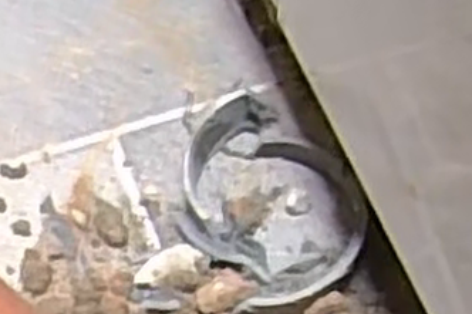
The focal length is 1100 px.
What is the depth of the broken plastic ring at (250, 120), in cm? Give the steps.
Opposite edges: (207, 113), (338, 281)
True size ~ 10.4 cm
Size in pixels = sqrt((338 - 207)**2 + (281 - 113)**2) = 213 px
Depth = focal length * true size / size in pixels = 1100 * 10.4 / 213 = 53.7 cm
